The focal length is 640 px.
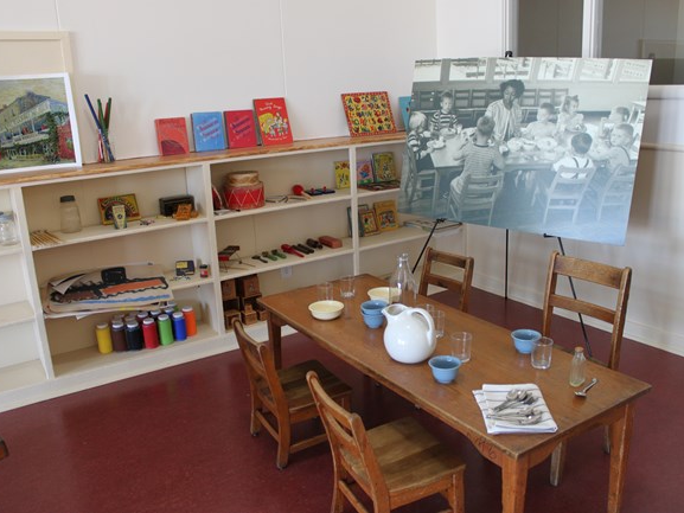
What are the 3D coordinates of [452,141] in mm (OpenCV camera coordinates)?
(671, -700, 3911)

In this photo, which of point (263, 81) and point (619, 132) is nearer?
point (619, 132)

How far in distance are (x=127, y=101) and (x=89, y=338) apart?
1441 millimetres

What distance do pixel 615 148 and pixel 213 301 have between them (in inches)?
96.5

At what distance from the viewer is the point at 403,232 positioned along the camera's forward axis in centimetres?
479

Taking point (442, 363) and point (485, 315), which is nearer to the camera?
point (442, 363)

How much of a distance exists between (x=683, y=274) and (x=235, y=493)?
272 centimetres

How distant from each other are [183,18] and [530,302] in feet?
9.76

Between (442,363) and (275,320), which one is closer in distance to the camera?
(442,363)

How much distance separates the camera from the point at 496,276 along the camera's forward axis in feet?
15.9

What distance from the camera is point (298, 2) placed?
427cm

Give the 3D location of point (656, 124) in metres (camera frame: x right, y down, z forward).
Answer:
(1.77, -0.74, 3.61)

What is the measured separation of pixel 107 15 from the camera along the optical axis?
3.65m

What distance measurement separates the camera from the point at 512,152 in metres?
3.64

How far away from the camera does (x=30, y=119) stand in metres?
3.46

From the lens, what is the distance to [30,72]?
3.46 metres

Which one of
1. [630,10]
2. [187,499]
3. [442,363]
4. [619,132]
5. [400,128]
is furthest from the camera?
[400,128]

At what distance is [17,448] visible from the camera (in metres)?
3.08

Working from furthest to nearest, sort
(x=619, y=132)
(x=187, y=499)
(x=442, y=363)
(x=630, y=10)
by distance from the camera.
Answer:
(x=630, y=10) → (x=619, y=132) → (x=187, y=499) → (x=442, y=363)

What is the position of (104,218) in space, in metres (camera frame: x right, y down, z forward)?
(-1.38, -0.22, 3.77)

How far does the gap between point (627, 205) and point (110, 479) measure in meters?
2.75

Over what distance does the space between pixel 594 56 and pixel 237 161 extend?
232 centimetres

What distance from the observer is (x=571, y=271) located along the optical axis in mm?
2787
